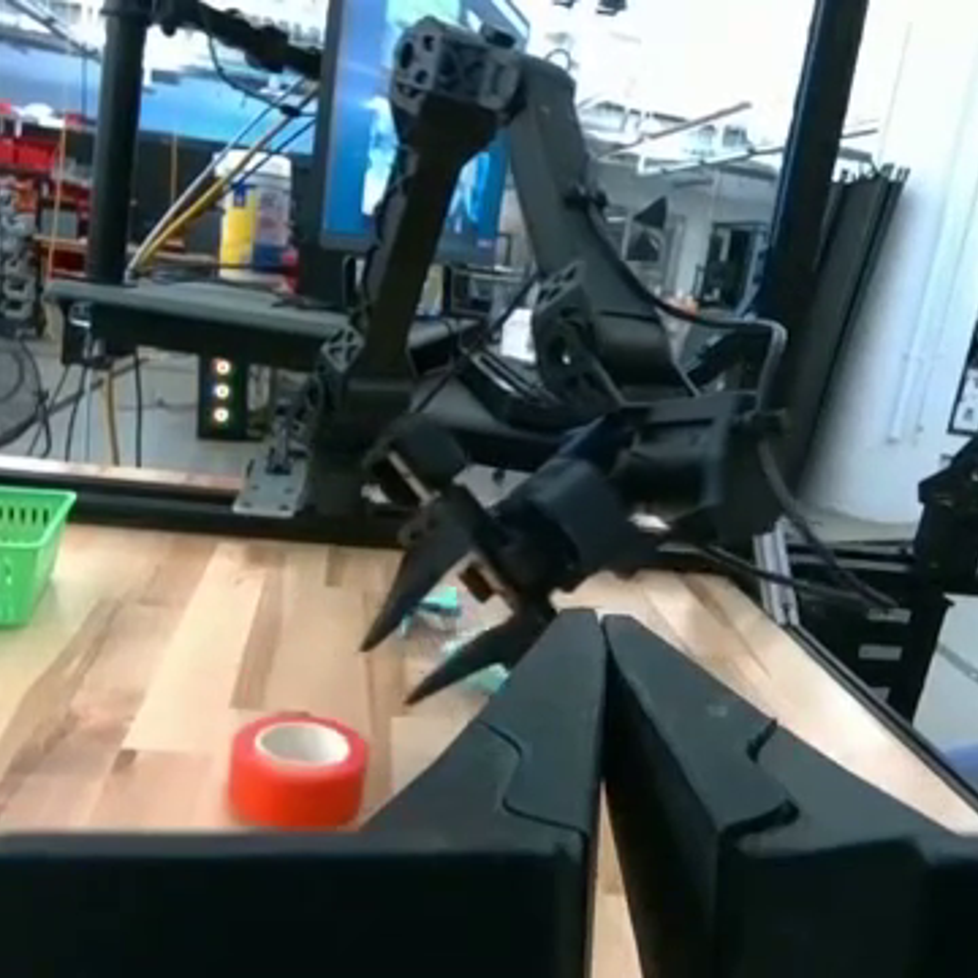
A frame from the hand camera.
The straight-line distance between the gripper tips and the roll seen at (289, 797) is 30 cm.
